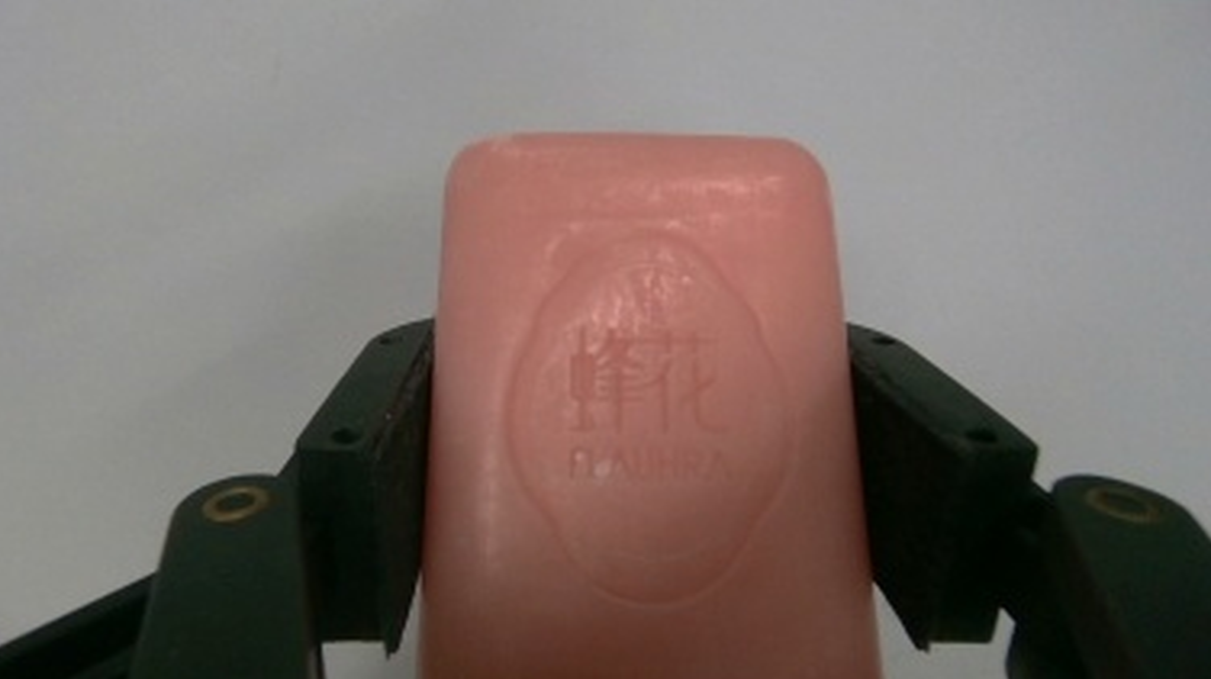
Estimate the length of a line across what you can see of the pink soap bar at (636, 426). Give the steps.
Real size ≈ 4.9 cm
Opposite edges: (433, 426), (851, 426)
Size in the image = 851 − 433 = 418 px
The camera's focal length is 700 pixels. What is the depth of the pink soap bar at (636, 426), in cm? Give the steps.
Distance from the camera = focal length × real size / size in the image = 700 × 4.9 / 418 = 8.2 cm
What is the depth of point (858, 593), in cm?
7.7
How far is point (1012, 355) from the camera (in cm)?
14.8
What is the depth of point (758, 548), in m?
0.076
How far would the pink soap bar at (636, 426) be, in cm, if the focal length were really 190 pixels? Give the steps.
Distance from the camera = focal length × real size / size in the image = 190 × 4.9 / 418 = 2.2 cm
